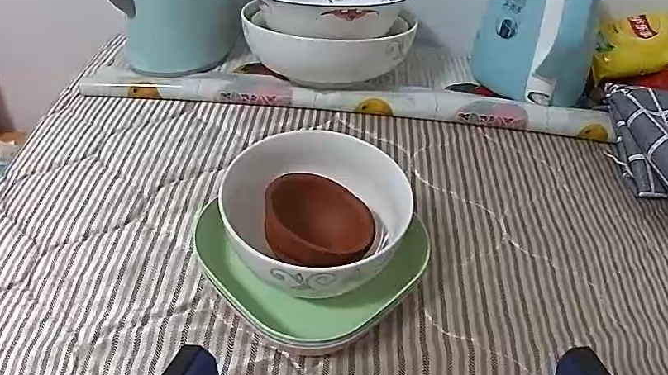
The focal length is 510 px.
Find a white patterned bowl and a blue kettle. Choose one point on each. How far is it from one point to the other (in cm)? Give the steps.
White patterned bowl: pixel (337, 156), depth ≈ 35.0 cm
Blue kettle: pixel (177, 7), depth ≈ 47.6 cm
Gap in the image plane ≈ 26.2 cm
Depth gap = 47.6 - 35.0 = 12.6 cm
Total distance = √(gap in the image plane² + depth gap²) = √(26.2² + 12.6²) = 29.1 cm
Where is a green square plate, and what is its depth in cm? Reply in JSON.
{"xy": [301, 324], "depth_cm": 31.6}
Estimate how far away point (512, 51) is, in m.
0.526
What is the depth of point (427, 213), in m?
0.420
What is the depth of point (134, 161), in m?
0.421
